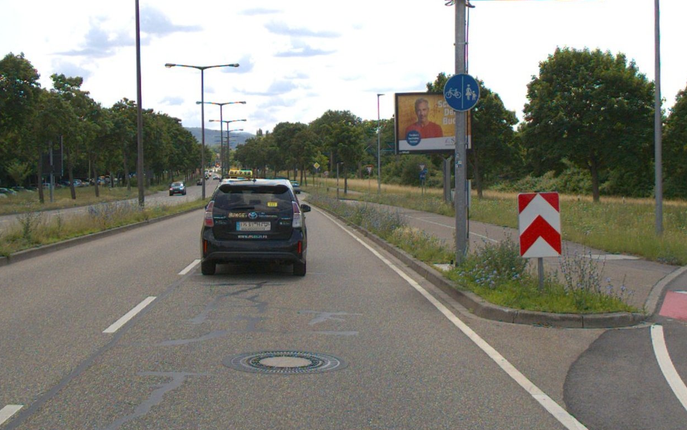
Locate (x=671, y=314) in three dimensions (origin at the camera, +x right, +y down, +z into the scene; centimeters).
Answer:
(407, 117, 1137)

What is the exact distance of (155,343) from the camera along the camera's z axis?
8607 millimetres

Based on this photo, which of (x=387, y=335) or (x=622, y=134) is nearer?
(x=387, y=335)

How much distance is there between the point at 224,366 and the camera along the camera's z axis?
25.0ft

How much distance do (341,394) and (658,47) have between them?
1780 centimetres

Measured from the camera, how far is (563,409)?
6403mm

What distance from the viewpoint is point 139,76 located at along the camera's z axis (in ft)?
118

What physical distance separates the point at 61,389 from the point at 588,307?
6321 mm

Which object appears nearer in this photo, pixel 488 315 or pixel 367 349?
pixel 367 349

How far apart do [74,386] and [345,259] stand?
12.1m

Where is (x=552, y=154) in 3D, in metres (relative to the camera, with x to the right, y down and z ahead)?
(16.14, -4.46, 69.89)

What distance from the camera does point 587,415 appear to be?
619 cm

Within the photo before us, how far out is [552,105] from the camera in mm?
69721

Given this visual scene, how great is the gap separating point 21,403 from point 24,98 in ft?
182

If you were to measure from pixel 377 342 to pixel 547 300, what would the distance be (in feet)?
9.24

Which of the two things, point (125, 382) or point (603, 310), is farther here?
point (603, 310)

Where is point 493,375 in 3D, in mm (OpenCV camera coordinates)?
(1246, 1267, 7571)

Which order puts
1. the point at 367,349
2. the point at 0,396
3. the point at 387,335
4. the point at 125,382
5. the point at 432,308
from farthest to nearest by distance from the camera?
the point at 432,308 > the point at 387,335 > the point at 367,349 > the point at 125,382 > the point at 0,396

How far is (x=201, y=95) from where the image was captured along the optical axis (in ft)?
223

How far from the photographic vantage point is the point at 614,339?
9.35m

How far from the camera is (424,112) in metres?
43.1

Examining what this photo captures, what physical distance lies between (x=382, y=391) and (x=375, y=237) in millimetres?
18161

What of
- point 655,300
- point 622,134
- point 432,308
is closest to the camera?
point 432,308
